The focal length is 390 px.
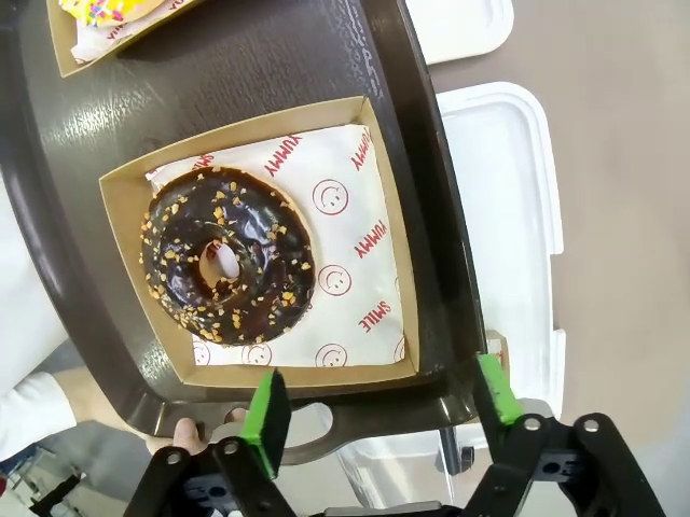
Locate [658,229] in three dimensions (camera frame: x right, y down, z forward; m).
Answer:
(0.419, -0.048, 0.386)

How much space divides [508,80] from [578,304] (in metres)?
0.29

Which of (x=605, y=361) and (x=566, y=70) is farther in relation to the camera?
(x=605, y=361)

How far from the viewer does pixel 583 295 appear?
0.43 metres

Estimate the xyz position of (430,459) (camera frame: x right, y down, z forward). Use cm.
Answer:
(14.1, 29.0, 52.8)

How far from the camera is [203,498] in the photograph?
8.6cm

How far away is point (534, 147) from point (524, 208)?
68 mm

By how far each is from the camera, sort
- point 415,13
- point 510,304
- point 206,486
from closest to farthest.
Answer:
point 206,486 → point 415,13 → point 510,304

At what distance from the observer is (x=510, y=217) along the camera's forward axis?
0.39 m

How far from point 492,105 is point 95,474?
138.89 inches

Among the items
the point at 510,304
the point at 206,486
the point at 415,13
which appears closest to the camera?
the point at 206,486

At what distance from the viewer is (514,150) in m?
0.36

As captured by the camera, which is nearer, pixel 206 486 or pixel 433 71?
pixel 206 486

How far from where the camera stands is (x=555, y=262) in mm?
414

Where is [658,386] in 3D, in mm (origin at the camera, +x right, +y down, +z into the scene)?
(537, 200, 473)

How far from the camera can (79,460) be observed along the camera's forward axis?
7.992 feet

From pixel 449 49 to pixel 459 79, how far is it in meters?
0.04

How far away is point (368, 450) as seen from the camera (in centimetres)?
51.0

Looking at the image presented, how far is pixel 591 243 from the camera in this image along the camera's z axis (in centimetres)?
40.3

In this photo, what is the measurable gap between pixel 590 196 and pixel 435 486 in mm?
515

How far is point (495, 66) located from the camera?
341 mm

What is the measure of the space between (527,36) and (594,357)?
1.400 feet

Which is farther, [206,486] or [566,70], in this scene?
[566,70]
